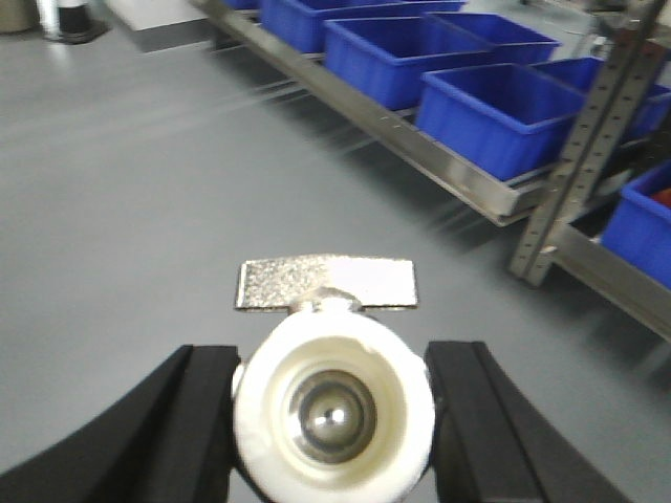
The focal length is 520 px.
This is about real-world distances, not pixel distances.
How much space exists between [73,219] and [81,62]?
1.099m

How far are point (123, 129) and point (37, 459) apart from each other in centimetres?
209.0

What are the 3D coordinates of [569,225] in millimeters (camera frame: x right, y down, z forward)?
(621, -9, 1315)

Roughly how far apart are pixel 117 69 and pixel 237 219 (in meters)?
1.158

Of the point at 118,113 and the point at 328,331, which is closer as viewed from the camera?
the point at 328,331

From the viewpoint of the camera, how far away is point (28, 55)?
7.826 ft

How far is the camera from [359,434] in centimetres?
10.9

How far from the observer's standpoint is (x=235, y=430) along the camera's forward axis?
0.103m

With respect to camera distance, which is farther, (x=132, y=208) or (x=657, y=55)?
(x=132, y=208)

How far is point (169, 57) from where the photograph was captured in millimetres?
2467

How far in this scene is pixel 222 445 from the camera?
103mm

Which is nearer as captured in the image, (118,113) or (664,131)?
(664,131)

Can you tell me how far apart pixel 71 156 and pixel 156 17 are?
98.1 centimetres

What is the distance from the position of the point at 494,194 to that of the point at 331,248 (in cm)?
50.8

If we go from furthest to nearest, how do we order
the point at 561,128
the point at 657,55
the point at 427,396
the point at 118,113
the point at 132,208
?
the point at 118,113, the point at 132,208, the point at 561,128, the point at 657,55, the point at 427,396

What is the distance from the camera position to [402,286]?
190 millimetres

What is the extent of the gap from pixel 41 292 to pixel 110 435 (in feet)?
4.937

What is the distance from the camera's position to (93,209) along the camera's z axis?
1656 mm

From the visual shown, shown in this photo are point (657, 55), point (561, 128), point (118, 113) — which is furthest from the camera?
point (118, 113)

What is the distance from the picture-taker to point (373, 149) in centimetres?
204.7

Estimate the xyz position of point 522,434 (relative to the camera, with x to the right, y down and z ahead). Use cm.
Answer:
(3.4, 3.5, 8.8)

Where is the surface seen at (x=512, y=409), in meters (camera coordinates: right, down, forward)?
(0.034, 0.033, 0.095)

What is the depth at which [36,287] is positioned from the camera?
1.410 m
